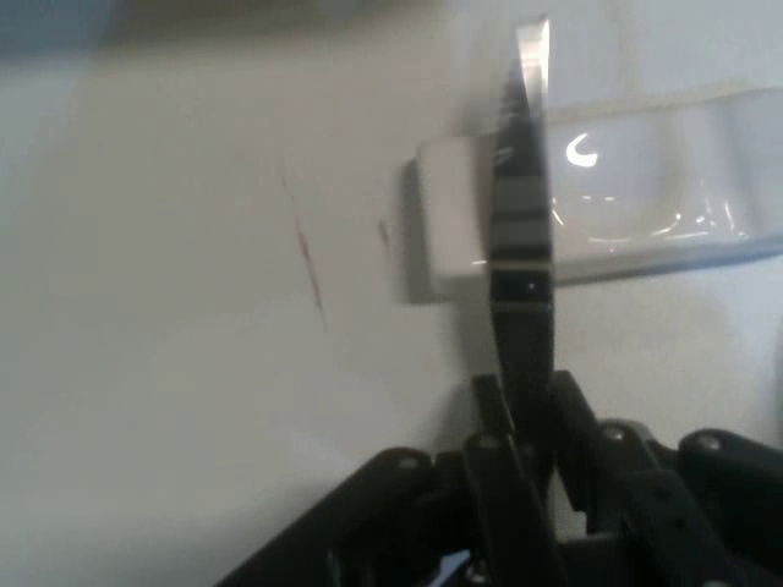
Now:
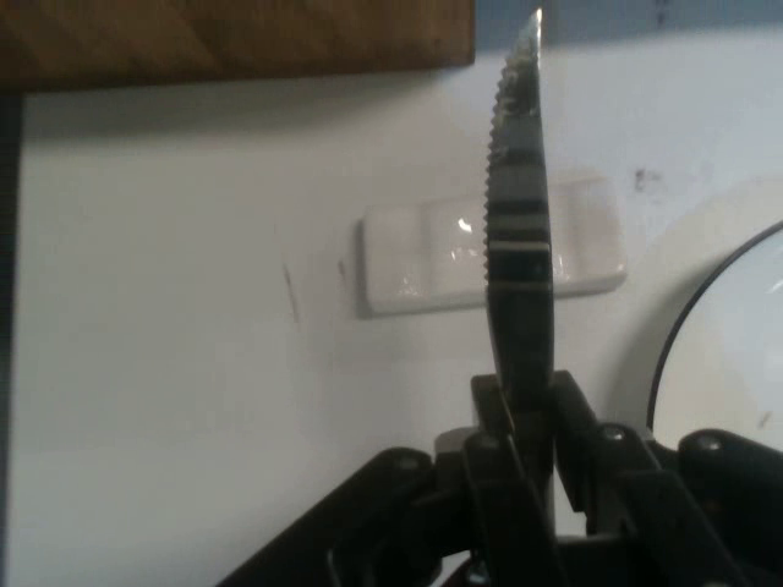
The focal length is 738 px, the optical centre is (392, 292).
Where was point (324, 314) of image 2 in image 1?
[361, 299]
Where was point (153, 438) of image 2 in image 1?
[116, 484]
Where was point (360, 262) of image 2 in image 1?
[409, 222]
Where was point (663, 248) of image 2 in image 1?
out of view
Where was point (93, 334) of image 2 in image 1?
[25, 334]
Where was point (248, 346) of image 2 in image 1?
[252, 347]
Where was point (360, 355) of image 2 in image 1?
[414, 356]
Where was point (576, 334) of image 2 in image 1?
[732, 319]
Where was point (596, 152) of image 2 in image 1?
[747, 57]
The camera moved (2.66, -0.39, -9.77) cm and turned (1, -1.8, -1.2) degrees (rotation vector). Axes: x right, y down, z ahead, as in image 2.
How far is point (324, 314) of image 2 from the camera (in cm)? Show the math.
In image 1: (361, 299)
Lens distortion: small
Without the rotation = (361, 299) rotated by (-1, 1.8, 1.2) degrees = (384, 311)
Disparity in x = 384 - 324 = 60 px
Pixels from centre = 384 - 392 = -8 px
Depth = (focal length · move right - pixels from centre · move ahead) / disparity = (738 · 2.66 - (-8) · (-9.77)) / 60 = (1963.08 - 78.16) / 60 = 1884.92 / 60 = 31.4 cm
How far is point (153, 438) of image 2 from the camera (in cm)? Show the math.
In image 1: (116, 484)
Lens distortion: small
Without the rotation = (116, 484) rotated by (-1, 1.8, 1.2) degrees = (137, 490)
Disparity in y = 490 - 438 = 52 px
Pixels from centre = 490 - 292 = 198 px
Depth = (focal length · move down - pixels from centre · move ahead) / disparity = (738 · (-0.39) - 198 · (-9.77)) / 52 = (-287.82 - (-1934.46)) / 52 = 1646.64 / 52 = 31.7 cm
